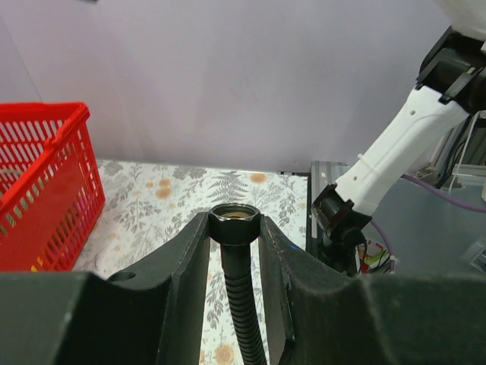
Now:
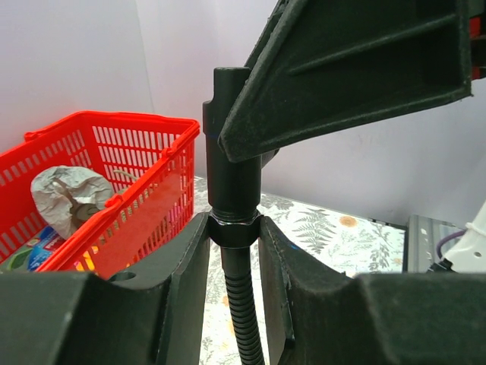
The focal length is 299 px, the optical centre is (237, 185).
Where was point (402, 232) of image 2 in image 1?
[306, 178]
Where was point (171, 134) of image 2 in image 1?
[58, 121]
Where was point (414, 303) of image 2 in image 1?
on the gripper
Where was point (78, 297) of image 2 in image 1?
on the gripper
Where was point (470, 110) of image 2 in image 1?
[341, 60]
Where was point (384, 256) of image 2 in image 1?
[291, 203]
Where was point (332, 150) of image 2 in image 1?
[233, 112]
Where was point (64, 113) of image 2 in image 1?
out of view
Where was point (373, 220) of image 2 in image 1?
[281, 173]
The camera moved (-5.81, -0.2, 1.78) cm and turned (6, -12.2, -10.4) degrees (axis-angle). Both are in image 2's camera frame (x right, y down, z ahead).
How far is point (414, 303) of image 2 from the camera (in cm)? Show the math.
Same point in image 1: it moves with the camera, so can't triangulate
Depth by eye ≈ 3.2 cm
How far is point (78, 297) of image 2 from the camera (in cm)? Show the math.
Same point in image 1: it moves with the camera, so can't triangulate
Depth by eye ≈ 3.3 cm
